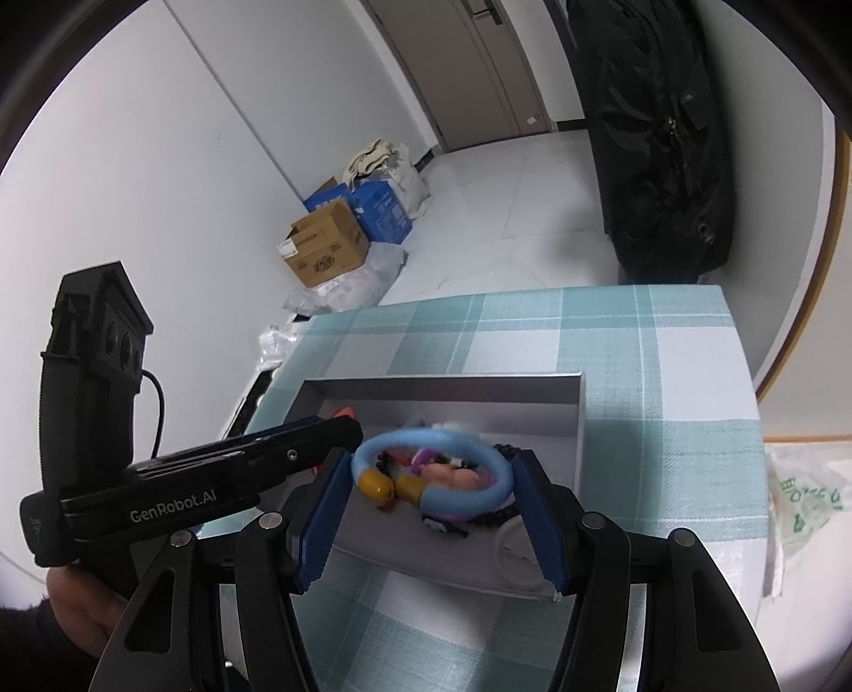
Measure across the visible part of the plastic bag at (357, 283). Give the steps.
Real size ≈ 43.6 cm
Endpoints: (305, 315), (405, 255)
Apparent size = √((405 − 305)² + (315 − 255)²) = 117 px
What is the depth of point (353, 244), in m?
1.06
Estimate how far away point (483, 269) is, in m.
1.03
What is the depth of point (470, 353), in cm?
25.6
